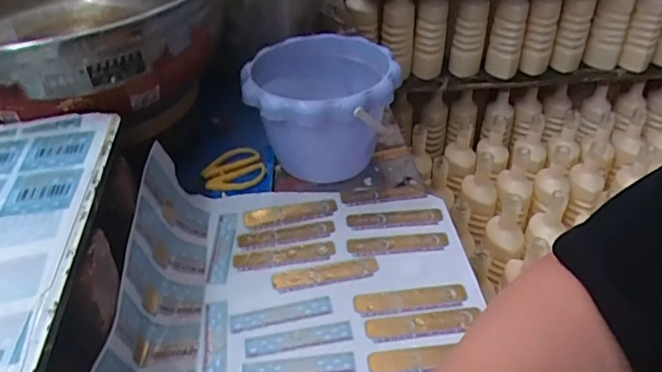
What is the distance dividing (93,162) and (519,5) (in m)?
1.11

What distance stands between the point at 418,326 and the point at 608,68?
1197 mm

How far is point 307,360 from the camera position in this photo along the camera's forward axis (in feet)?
1.30

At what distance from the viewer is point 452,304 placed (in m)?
0.43

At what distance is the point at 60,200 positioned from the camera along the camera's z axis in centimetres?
34.7

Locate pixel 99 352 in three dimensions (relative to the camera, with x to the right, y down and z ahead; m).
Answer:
(-0.150, 0.108, 0.343)

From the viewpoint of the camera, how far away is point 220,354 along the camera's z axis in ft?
1.32

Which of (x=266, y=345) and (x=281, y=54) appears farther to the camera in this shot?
(x=281, y=54)

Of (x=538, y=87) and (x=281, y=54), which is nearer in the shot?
(x=281, y=54)

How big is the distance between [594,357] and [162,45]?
0.38m

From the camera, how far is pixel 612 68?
4.402 feet

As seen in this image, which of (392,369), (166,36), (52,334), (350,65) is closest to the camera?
(52,334)

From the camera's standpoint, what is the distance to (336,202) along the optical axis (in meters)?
0.53

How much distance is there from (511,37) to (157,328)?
109.6cm

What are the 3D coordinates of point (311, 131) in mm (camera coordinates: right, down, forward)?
(-18, -49, 484)

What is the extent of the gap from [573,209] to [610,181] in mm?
192

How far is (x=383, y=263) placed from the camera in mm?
464

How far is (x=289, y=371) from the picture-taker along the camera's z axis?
15.35 inches

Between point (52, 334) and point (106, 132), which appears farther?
point (106, 132)

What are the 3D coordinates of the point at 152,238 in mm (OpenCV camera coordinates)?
(-146, 43, 433)

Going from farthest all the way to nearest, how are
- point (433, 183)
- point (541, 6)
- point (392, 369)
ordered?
point (541, 6), point (433, 183), point (392, 369)

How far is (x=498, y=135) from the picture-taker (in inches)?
48.59

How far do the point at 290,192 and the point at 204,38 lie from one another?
0.541 ft
